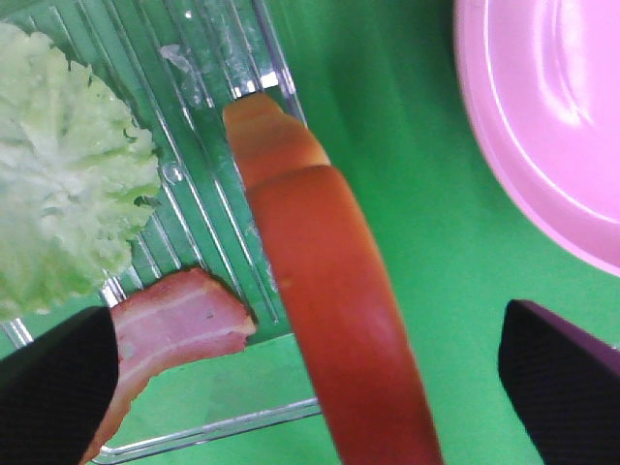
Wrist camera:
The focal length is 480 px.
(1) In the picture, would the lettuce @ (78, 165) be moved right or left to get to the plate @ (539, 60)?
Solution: right
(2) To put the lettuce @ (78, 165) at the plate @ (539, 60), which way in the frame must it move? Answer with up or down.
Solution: up
